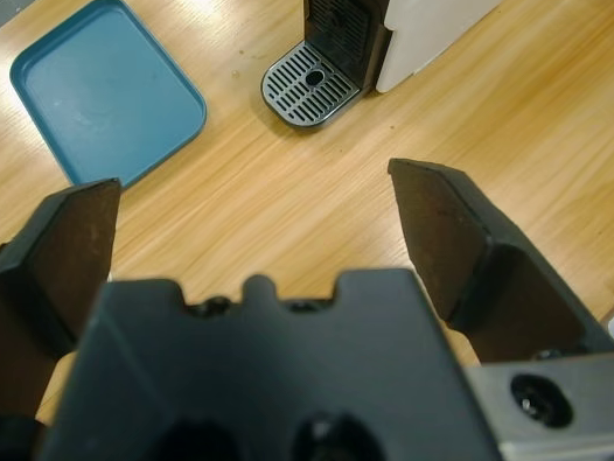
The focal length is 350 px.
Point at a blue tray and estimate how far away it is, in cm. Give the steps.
Pixel: (112, 105)
Edge pixels: (46, 140), (166, 53)
Size in the image = √((166 - 46)² + (140 - 53)²) = 148 px
Physical size ≈ 17.1 cm
Distance from the camera = focal length × physical size / size in the image = 350 × 17.1 / 148 = 40.4 cm
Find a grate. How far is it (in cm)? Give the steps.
Pixel: (304, 88)
Edge pixels: (278, 61), (332, 115)
Size in the image = √((332 - 278)² + (115 - 61)²) = 76 px
Physical size ≈ 8.0 cm
Distance from the camera = focal length × physical size / size in the image = 350 × 8.0 / 76 = 36.8 cm
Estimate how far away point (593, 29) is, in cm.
34.4
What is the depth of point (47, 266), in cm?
7.9
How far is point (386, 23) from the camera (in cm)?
25.0
